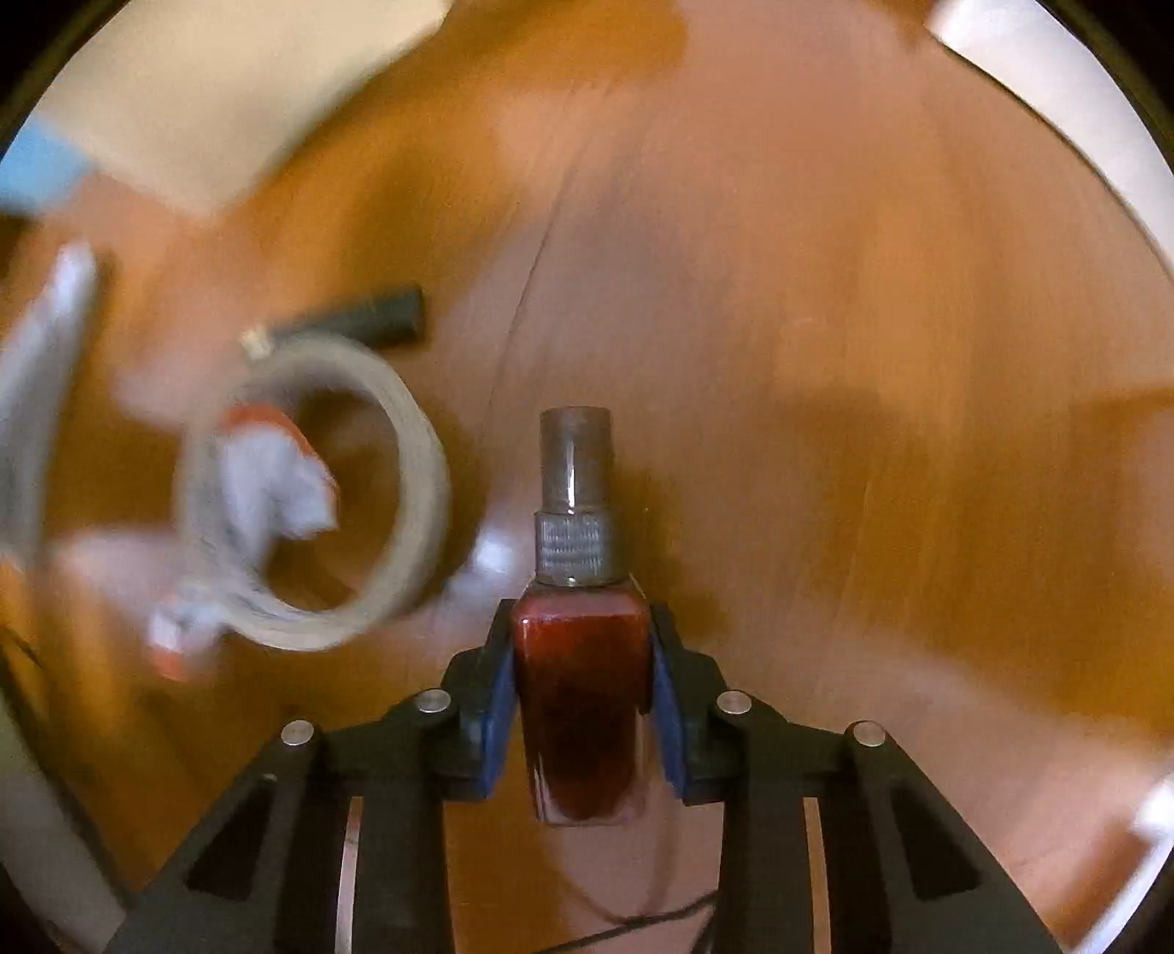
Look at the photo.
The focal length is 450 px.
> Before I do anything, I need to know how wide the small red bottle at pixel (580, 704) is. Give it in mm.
Around 29 millimetres, I'd say.
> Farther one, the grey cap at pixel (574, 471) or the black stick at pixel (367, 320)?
The more distant is the black stick.
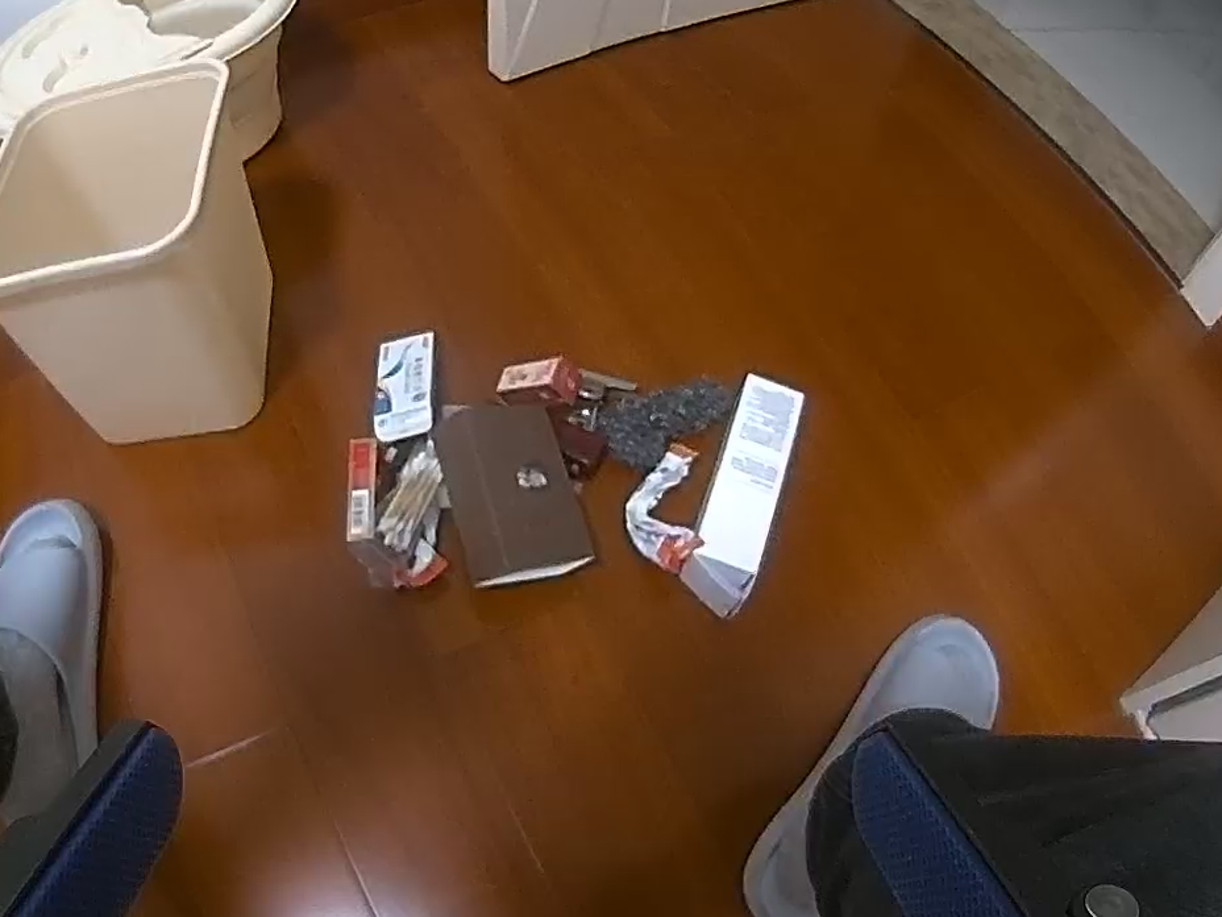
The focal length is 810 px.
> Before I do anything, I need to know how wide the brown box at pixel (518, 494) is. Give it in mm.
Around 94 millimetres, I'd say.
